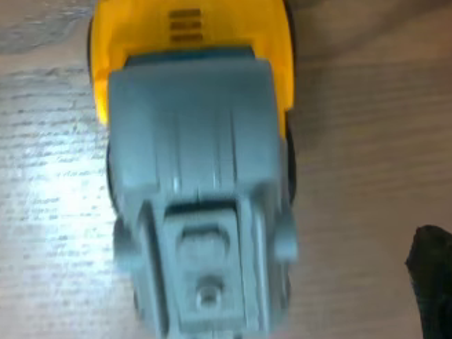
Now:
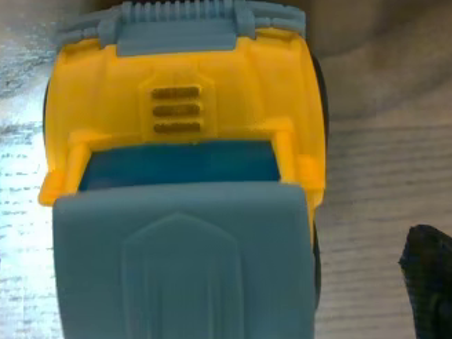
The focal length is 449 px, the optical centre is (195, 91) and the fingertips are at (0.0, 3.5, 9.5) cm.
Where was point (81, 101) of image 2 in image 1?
[120, 21]
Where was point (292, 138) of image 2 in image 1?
[266, 45]
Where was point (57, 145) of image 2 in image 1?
[102, 53]
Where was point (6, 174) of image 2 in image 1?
[48, 109]
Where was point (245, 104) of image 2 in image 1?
[233, 21]
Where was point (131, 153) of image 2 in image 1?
[155, 55]
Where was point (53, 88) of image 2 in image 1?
[97, 17]
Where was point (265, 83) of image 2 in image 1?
[246, 7]
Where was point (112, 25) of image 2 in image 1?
out of view
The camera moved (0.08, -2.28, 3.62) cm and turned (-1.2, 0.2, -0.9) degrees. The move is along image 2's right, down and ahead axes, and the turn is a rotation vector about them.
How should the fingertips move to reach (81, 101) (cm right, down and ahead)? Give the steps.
In image 1: (120, 21)
Lens distortion: small
Corrected for the turn = (120, 21) rotated by (1.2, -0.2, 0.9) degrees = (119, 10)
Parallax in y = 10 − 101 = -91 px
Pixels from centre = 10 − 91 = -81 px
Depth = (focal length × move down − pixels from centre × move ahead) ÷ parallax = (449 × (-2.28) − (-81) × 3.62) ÷ (-91) = (-1023.72 − (-293.22)) ÷ (-91) = -730.5 ÷ (-91) = 8.0 cm
Right of the camera = (x − centre x) × depth ÷ focal length = (81 − 195) × 8.0 ÷ 449 = -2.0 cm
Down from the camera = (y − centre y) × depth ÷ focal length = (101 − 91) × 8.0 ÷ 449 = 0.2 cm
Offset = (right, down, depth) − fingertips = (-2.0, 0.2, 8.0) − (0.0, 3.5, 9.5) = (-2.0, -3.3, -1.5) cm
Between the fingers? no
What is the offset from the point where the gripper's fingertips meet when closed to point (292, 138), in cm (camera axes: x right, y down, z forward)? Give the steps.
In image 1: (266, 45)
Lens distortion: small
Corrected for the turn = (266, 45) rotated by (1.2, -0.2, 0.9) degrees = (265, 37)
Parallax in y = 37 − 138 = -101 px
Pixels from centre = 37 − 91 = -54 px
Depth = (focal length × move down − pixels from centre × move ahead) ÷ parallax = (449 × (-2.28) − (-54) × 3.62) ÷ (-101) = (-1023.72 − (-195.48)) ÷ (-101) = -828.24 ÷ (-101) = 8.2 cm
Right of the camera = (x − centre x) × depth ÷ focal length = (292 − 195) × 8.2 ÷ 449 = 1.8 cm
Down from the camera = (y − centre y) × depth ÷ focal length = (138 − 91) × 8.2 ÷ 449 = 0.9 cm
Offset = (right, down, depth) − fingertips = (1.8, 0.9, 8.2) − (0.0, 3.5, 9.5) = (1.8, -2.6, -1.3) cm
Between the fingers? no
